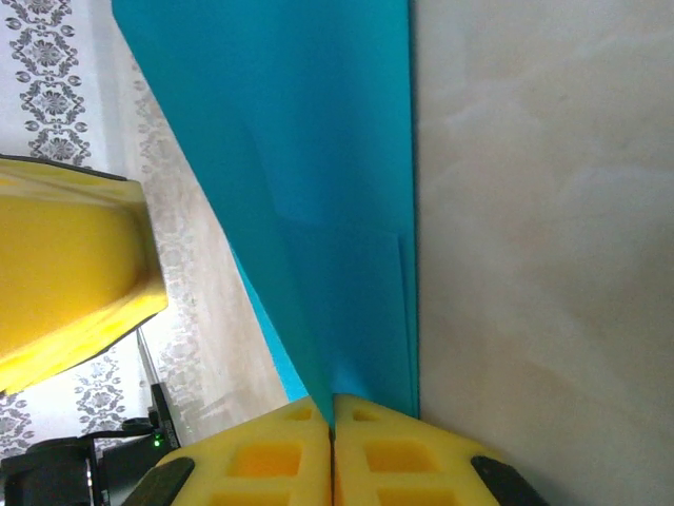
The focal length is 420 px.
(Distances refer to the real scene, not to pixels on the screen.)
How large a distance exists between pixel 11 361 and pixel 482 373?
0.246 feet

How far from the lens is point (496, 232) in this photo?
0.062m

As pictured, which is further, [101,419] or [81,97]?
[101,419]

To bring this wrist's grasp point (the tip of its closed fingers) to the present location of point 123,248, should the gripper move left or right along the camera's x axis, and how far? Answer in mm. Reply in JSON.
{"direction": "left", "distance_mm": 36}

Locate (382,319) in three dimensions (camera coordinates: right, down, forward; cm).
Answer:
(0.9, 1.3, 8.4)

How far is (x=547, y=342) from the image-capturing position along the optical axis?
0.057m

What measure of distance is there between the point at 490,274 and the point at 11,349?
0.073 metres

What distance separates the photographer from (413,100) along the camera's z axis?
0.073 metres

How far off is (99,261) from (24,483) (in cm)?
41.7

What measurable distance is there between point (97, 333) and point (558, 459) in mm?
85

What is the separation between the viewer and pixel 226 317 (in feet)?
0.648

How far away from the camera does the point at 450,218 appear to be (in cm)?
7.0

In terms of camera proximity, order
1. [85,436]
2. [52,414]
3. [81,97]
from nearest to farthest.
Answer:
1. [85,436]
2. [81,97]
3. [52,414]

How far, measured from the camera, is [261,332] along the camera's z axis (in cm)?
15.8

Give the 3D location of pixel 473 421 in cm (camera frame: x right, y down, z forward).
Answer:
(2.3, 2.8, 7.1)

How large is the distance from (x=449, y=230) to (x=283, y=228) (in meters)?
0.037

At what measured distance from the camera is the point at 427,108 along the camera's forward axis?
0.232ft

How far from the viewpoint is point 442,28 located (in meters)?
0.066

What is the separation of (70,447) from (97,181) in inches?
16.37

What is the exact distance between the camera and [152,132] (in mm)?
329

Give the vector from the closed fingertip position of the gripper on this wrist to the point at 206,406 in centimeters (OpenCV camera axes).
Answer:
(-8.6, 6.2, 17.6)

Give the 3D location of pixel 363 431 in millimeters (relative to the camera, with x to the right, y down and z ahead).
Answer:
(5, 30, 72)

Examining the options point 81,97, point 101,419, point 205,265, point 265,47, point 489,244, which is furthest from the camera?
point 101,419

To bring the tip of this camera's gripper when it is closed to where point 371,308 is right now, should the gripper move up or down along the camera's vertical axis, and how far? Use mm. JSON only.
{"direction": "up", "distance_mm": 25}

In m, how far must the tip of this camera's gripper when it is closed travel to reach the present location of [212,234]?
0.132

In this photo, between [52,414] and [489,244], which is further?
[52,414]
